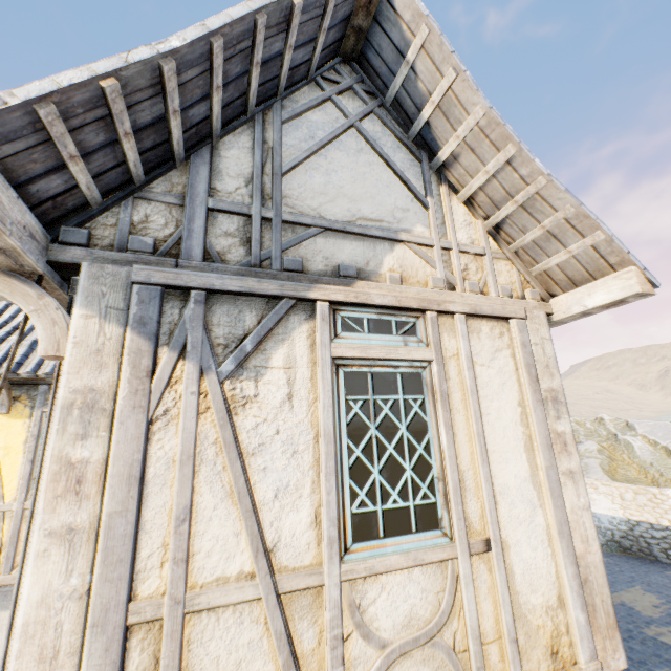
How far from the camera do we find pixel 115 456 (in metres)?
1.89

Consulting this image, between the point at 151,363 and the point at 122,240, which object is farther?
the point at 122,240

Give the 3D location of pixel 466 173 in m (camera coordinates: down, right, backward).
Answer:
(-1.69, 1.36, -3.50)

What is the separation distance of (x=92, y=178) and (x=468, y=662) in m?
4.04

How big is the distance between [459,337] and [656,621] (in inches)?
556

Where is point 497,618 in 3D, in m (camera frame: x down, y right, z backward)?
(2.03, 1.17, -2.42)

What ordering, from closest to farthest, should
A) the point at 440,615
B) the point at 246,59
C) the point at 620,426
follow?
the point at 440,615 < the point at 246,59 < the point at 620,426

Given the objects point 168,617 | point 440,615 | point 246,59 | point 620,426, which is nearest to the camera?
point 168,617

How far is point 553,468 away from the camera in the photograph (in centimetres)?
291

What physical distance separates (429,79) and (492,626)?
4.61m

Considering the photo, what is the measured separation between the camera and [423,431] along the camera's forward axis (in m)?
2.63

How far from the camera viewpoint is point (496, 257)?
11.9 feet

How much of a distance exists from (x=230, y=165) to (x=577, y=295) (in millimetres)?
3532

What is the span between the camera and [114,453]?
74.4 inches

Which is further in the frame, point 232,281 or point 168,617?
point 232,281

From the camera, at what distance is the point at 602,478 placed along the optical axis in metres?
18.8

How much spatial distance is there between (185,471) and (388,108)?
3.96 m

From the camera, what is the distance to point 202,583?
189 cm

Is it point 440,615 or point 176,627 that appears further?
point 440,615

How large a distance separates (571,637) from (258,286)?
3.58m

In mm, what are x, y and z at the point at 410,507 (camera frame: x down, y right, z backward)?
(1246, 542, -2424)

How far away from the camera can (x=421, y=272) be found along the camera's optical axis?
3225mm

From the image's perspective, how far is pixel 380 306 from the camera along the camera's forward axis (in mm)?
2779
